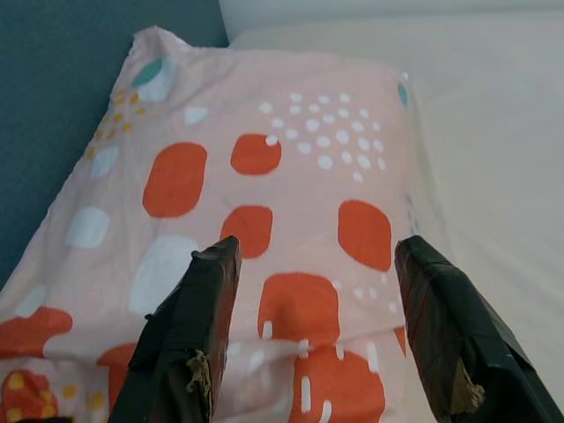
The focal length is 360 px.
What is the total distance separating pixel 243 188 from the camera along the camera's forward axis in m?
0.260

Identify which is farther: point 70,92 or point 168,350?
point 70,92

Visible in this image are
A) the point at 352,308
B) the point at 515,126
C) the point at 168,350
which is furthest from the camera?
the point at 515,126

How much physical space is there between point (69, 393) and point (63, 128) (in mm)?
248

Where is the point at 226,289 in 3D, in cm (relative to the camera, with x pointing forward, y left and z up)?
(8.4, 1.4, -1.9)

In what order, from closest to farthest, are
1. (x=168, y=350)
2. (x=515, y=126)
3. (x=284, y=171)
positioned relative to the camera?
(x=168, y=350) → (x=284, y=171) → (x=515, y=126)

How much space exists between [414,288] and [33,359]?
23.2 centimetres

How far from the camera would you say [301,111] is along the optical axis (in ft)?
1.008

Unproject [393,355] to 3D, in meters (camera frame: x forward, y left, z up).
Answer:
(0.205, -0.064, -0.086)

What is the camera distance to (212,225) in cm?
24.2

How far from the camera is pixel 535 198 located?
1.266 feet

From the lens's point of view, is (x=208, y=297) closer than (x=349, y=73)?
Yes

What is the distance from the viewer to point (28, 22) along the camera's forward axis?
30.5 cm

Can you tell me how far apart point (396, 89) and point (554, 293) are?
24.6 centimetres

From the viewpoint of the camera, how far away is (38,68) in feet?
1.029

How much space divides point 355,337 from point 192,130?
8.07 inches

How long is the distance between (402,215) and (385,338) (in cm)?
10.5

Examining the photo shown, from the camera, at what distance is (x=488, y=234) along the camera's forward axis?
0.369 metres

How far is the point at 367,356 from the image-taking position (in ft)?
0.656

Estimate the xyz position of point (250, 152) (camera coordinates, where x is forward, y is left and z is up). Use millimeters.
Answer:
(283, 26, 43)

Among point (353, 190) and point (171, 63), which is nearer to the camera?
point (353, 190)

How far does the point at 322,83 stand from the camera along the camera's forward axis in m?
0.335

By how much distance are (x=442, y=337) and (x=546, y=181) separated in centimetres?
42.2
